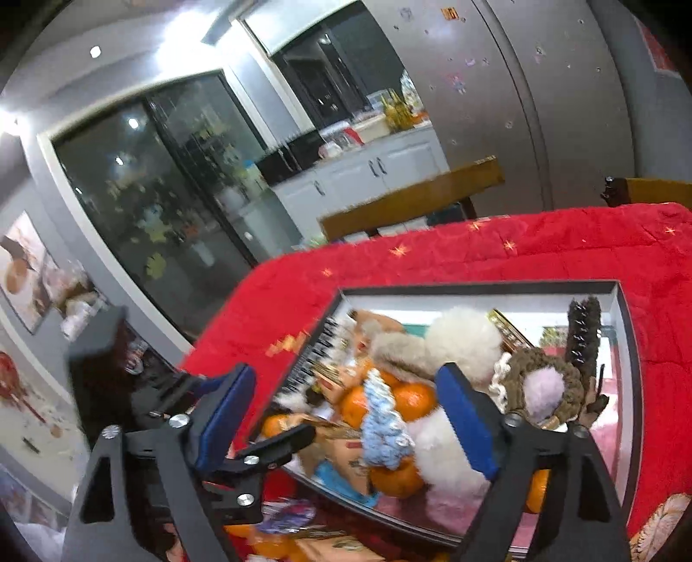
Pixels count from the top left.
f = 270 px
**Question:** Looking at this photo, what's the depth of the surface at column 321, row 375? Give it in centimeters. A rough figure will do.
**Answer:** Approx. 23cm

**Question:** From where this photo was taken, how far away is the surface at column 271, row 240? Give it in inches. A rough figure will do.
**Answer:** Approx. 84in

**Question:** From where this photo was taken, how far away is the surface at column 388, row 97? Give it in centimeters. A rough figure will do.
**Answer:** Approx. 128cm

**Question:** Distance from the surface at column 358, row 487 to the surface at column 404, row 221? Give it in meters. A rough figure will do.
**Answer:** Approx. 0.64m

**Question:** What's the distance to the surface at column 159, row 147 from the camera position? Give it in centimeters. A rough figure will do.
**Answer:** Approx. 127cm

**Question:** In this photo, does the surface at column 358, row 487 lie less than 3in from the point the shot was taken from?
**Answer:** No

